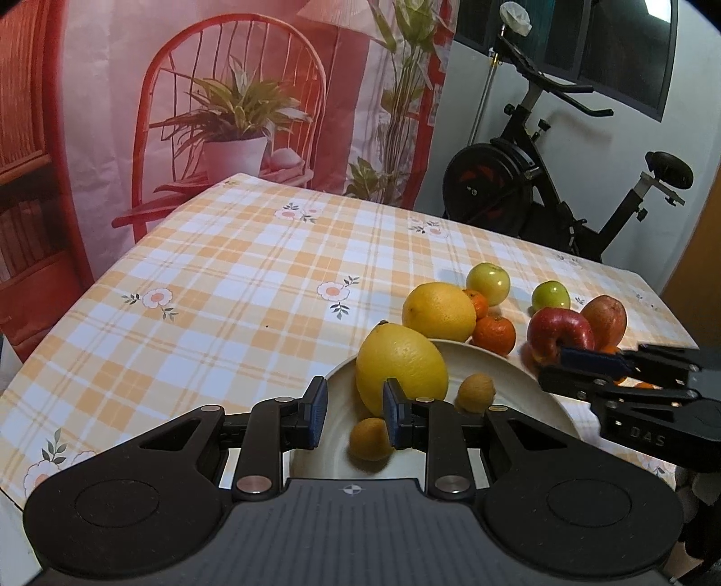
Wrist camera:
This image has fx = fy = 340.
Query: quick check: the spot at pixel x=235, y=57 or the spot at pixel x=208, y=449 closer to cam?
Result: the spot at pixel x=208, y=449
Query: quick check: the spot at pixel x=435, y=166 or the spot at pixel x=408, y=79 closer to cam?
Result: the spot at pixel x=408, y=79
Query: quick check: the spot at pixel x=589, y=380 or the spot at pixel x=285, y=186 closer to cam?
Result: the spot at pixel x=589, y=380
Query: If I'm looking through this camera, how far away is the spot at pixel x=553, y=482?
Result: 5.3 centimetres
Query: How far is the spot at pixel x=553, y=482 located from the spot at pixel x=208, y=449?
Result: 8.2 centimetres
